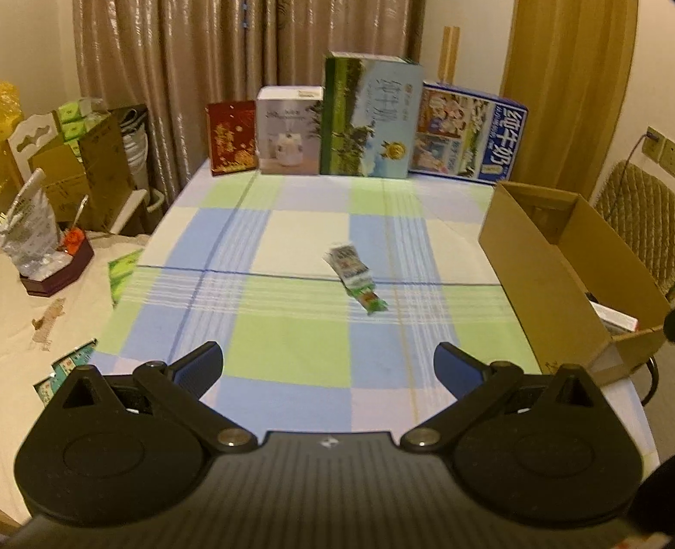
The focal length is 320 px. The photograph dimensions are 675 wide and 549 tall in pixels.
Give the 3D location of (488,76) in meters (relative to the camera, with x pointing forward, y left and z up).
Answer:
(0.715, -0.431, 0.555)

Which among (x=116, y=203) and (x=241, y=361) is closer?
(x=241, y=361)

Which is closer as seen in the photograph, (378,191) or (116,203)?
(378,191)

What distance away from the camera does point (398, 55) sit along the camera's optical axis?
4.132 ft

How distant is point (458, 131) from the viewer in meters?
0.665

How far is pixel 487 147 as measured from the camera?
2.242ft

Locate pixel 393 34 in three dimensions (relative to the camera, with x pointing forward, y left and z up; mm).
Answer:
(1193, -270, 1122)

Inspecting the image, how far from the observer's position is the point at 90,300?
0.720 m

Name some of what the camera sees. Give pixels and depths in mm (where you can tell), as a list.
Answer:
- checked tablecloth (290, 346): 387 mm
- crumpled bag (29, 225)
- open cardboard box (566, 269)

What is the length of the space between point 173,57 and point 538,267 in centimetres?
165.9

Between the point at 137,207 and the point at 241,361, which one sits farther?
the point at 137,207

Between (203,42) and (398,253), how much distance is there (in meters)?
1.439

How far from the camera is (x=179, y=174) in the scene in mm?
1595

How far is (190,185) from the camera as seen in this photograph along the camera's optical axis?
25.47 inches

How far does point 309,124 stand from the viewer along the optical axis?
0.622 metres

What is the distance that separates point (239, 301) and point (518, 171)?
33.82 inches

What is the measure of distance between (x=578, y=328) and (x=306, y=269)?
1.276 feet

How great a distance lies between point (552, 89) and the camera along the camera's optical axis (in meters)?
0.642
